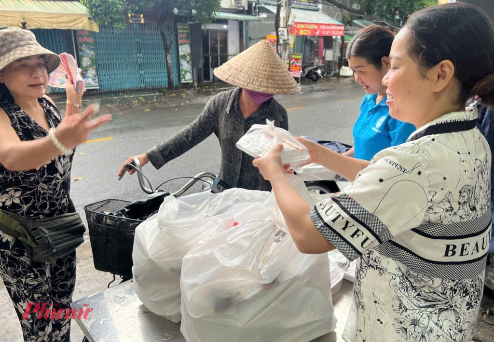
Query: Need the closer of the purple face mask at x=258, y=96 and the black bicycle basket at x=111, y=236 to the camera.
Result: Looks like the black bicycle basket.
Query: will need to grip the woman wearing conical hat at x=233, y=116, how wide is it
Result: Looks like 0.5 m.
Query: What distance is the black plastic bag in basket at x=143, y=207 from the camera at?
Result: The camera is 2.0 m from the black plastic bag in basket at x=143, y=207.
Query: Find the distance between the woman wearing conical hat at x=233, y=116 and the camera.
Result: Looks like 2.3 m.
